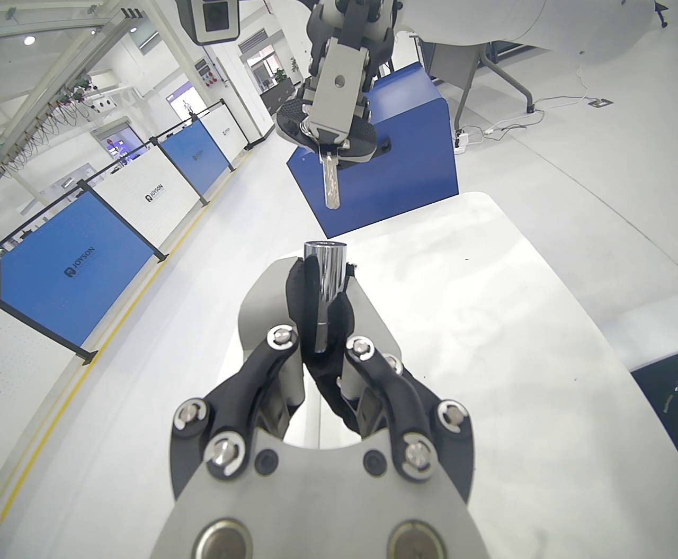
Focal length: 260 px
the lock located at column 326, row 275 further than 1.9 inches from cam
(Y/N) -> Y.
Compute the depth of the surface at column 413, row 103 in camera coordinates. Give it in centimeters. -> 57.1 centimeters.
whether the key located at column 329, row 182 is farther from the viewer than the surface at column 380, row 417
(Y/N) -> Y.
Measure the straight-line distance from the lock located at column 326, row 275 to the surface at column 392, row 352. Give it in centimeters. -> 4.1 centimeters.
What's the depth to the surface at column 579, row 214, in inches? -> 44.8 inches.
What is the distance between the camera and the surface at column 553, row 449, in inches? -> 9.9 inches.
